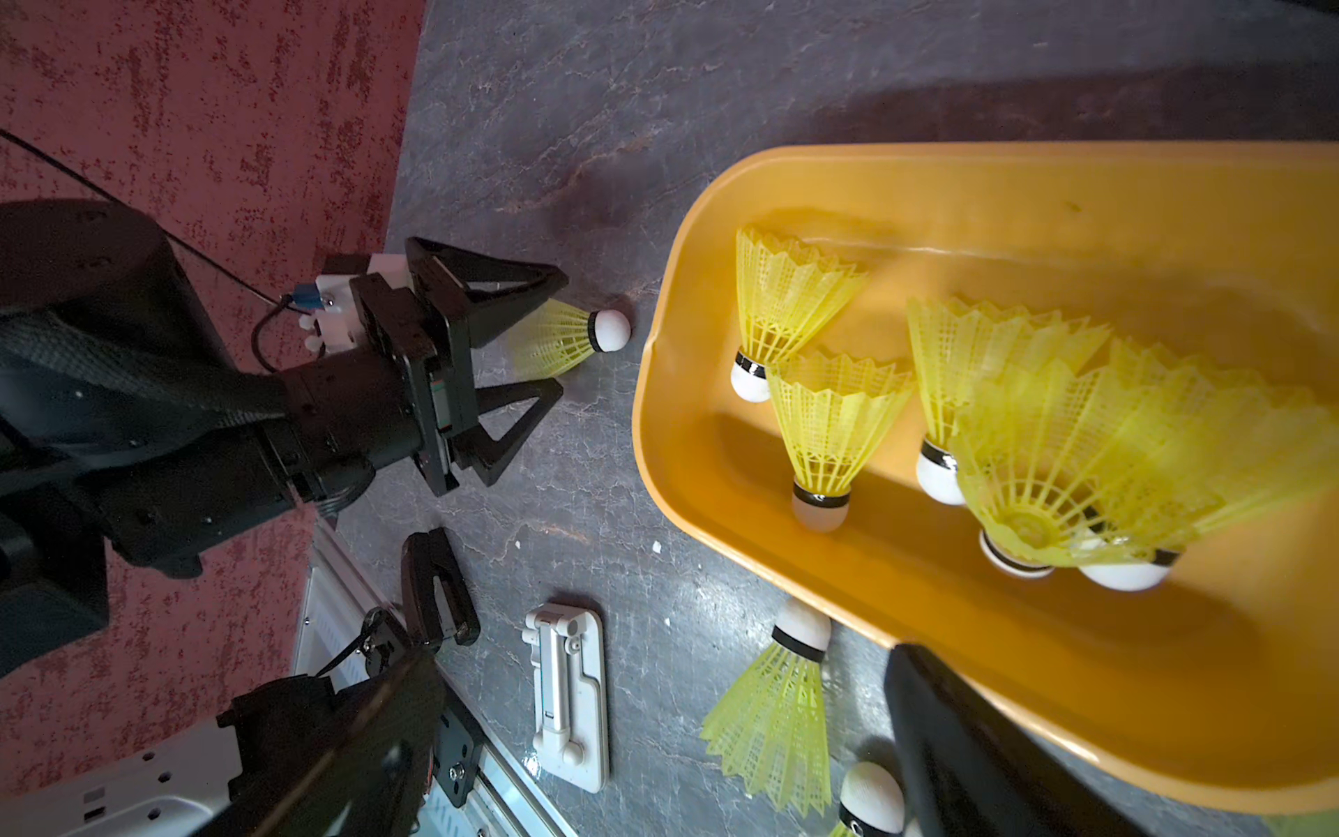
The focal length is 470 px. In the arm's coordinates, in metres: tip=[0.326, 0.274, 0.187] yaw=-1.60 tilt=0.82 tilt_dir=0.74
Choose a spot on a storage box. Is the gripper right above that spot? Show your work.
Storage box: at (651, 433)
Where the gripper would land: (862, 554)
Gap right in the image ≈ -0.092 m
Gap up in the image ≈ 0.052 m
Image right, in the arm's axes = (cos(yaw), sin(yaw)) = (cos(-1.60), sin(-1.60)) = (-0.029, -1.000)
Image up, in the arm's axes = (-sin(yaw), cos(yaw)) = (1.000, -0.029)
Move = gap right × image right + gap up × image up = -0.092 × (-0.029, -1.000) + 0.052 × (1.000, -0.029) = (0.055, 0.090) m
Goal = tip + move = (0.326, 0.274) + (0.055, 0.090) = (0.381, 0.364) m
Length of the move = √(0.055² + 0.090²) = 0.105 m
Lined up (within 0.02 m)? 0.105 ≥ 0.02, so no
